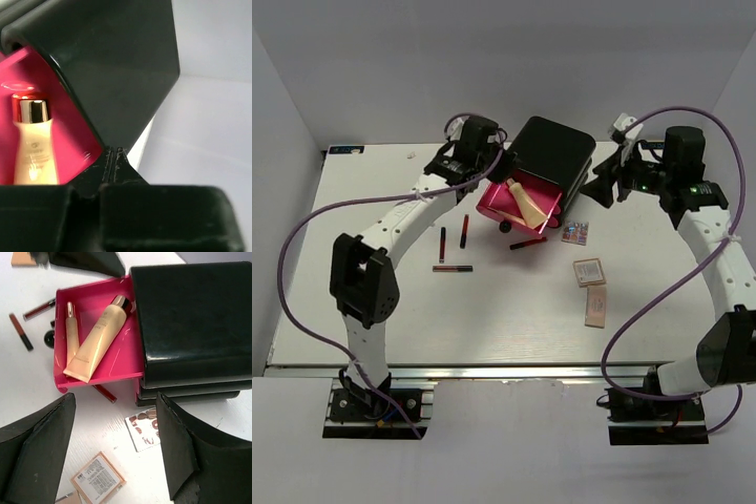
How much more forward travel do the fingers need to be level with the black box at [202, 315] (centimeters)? 16.6
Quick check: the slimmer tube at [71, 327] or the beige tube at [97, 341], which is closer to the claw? beige tube
